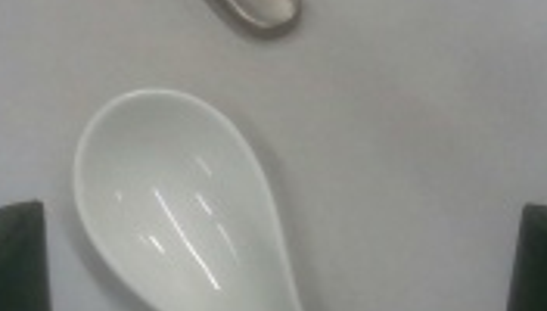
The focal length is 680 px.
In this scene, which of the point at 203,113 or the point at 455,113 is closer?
the point at 203,113

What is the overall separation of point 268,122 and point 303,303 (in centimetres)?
4.9

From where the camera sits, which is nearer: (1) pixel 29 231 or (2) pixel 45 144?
(1) pixel 29 231

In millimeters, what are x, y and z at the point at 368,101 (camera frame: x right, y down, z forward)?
(25, -14, 183)

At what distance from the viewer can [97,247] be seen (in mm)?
149

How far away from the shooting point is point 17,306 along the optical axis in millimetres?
82

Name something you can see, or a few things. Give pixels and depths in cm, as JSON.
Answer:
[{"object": "spoon", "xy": [188, 222], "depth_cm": 15.7}]

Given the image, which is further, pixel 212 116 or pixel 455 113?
pixel 455 113

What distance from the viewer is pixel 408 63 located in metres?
0.188

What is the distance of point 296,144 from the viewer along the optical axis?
17.7cm

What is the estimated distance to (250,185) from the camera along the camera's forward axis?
159 mm

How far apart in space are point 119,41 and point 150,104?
0.043 meters

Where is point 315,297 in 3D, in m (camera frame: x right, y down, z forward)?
(0.010, 0.033, 0.159)

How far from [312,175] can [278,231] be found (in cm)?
2.3

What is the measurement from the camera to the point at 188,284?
0.496 ft

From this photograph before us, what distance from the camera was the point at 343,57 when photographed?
189 mm

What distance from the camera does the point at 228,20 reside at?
195 mm

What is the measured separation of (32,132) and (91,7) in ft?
0.141
